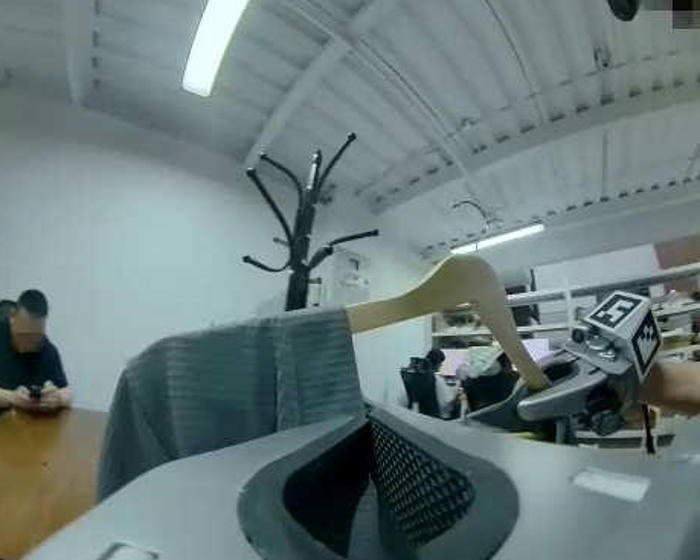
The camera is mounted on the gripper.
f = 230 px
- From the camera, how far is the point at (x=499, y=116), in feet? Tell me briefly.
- The depth of the point at (x=499, y=116) is 4.5ft.
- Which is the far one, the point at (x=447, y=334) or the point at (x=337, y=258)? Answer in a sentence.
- Between the point at (x=337, y=258) and the point at (x=447, y=334), the one that lies farther from the camera is the point at (x=447, y=334).
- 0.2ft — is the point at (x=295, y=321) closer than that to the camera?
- No.
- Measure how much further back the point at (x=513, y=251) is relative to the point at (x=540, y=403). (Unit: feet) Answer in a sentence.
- In this image, the point at (x=513, y=251) is behind the point at (x=540, y=403) by roughly 9.0ft.
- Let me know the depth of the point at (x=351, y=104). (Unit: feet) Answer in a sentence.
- Seen from the camera, the point at (x=351, y=104) lies at a depth of 4.9ft.
